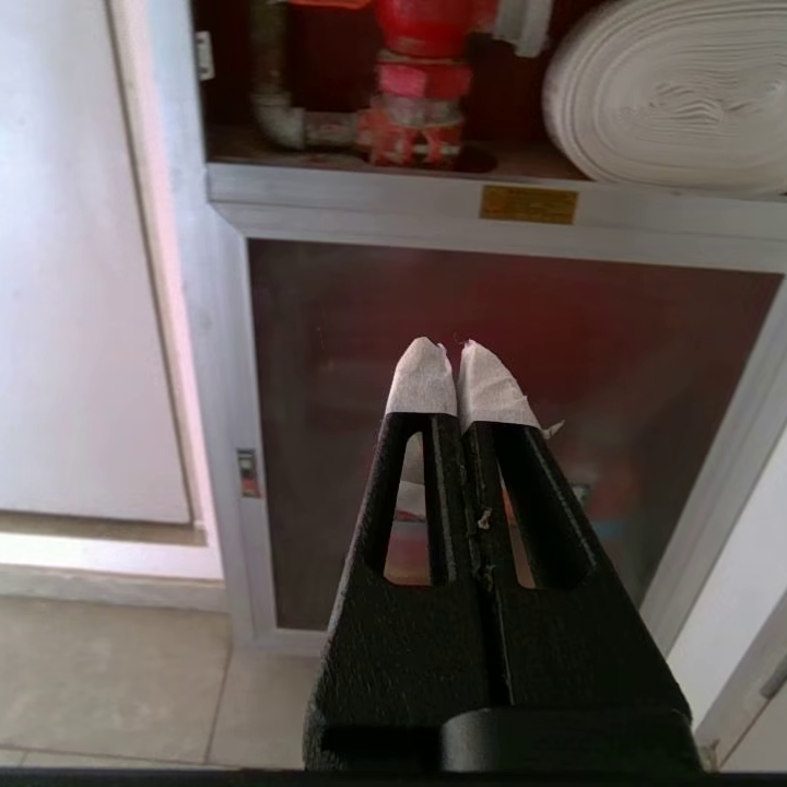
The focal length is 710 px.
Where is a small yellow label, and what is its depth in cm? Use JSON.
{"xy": [514, 203], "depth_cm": 68.5}
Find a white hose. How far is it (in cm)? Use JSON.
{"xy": [699, 85], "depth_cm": 65.3}
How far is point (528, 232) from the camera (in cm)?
70.0
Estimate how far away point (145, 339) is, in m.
1.071
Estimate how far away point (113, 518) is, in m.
1.320
